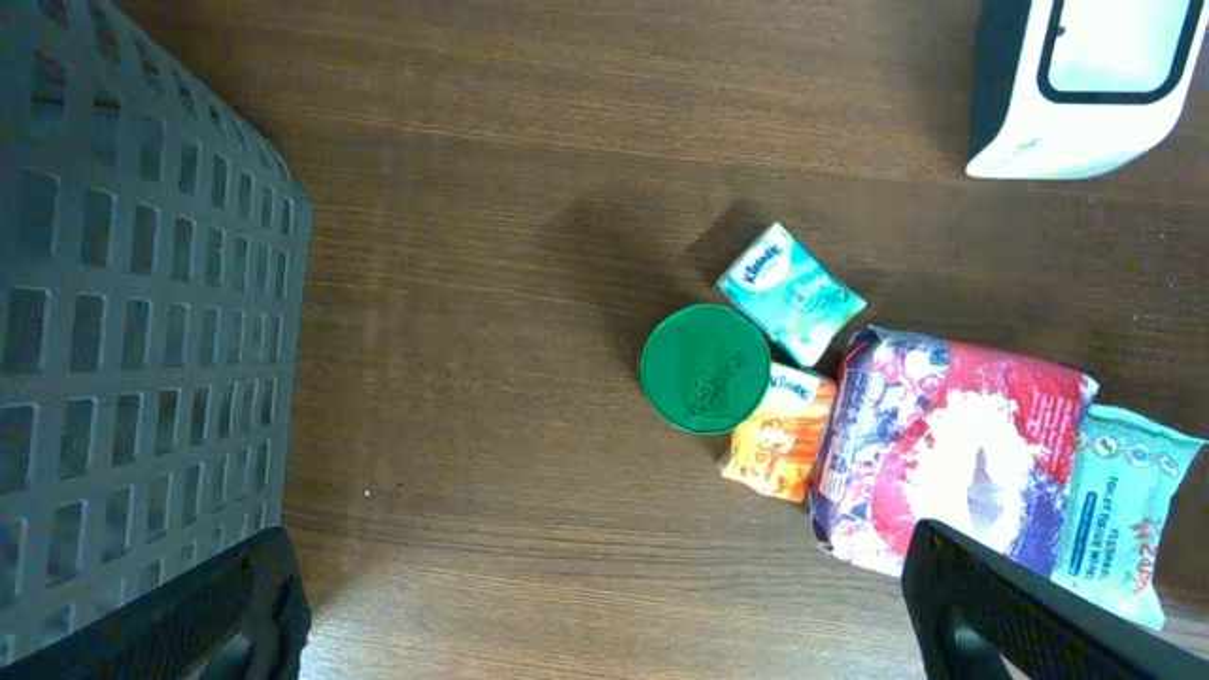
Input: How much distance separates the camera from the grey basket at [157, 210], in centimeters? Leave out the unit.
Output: 24
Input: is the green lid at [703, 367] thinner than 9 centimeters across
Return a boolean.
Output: True
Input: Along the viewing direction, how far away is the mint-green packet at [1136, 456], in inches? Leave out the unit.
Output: 14
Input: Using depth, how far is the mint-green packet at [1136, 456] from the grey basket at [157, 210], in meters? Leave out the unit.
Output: 0.50
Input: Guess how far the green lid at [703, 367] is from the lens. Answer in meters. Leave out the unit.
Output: 0.31
